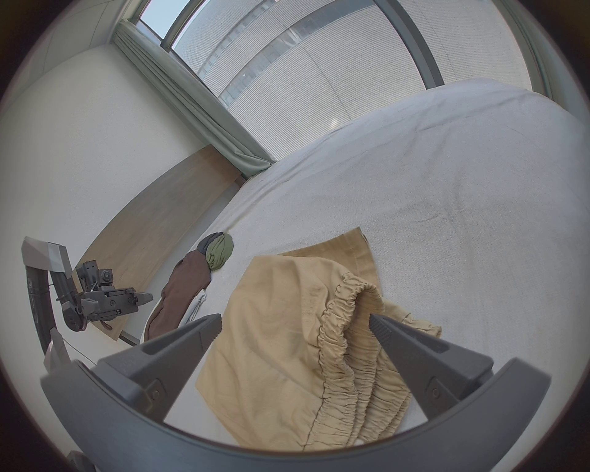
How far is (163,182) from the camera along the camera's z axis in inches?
32.80

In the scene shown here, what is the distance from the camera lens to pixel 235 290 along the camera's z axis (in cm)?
25.8

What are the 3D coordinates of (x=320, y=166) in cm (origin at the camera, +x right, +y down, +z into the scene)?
(9.0, -23.7, 50.4)

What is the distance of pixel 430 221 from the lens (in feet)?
0.49

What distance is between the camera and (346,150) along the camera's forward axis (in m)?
0.47

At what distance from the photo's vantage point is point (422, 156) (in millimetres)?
225

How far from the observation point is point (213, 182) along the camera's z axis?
112.2cm

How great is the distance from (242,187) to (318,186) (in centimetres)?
95.0

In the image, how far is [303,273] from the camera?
0.17 meters

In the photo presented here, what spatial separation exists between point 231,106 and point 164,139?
58.3 cm

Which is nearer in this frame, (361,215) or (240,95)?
(361,215)

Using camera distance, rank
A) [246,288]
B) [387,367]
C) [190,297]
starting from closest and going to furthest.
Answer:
[387,367] < [246,288] < [190,297]

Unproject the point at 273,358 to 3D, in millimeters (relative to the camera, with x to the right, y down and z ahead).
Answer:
(-21, 125, 139)

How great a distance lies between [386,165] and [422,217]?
170 millimetres

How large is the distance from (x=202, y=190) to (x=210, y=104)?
661 millimetres

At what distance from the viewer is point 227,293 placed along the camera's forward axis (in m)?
0.32

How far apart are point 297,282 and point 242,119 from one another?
1.40 metres

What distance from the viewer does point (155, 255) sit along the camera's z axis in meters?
0.72

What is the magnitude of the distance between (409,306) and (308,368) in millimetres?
107

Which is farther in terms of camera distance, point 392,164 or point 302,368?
point 392,164

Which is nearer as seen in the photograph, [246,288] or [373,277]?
[373,277]

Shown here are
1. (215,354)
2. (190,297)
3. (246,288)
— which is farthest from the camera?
(190,297)

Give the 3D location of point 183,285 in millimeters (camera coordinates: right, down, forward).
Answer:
(-335, 148, 418)
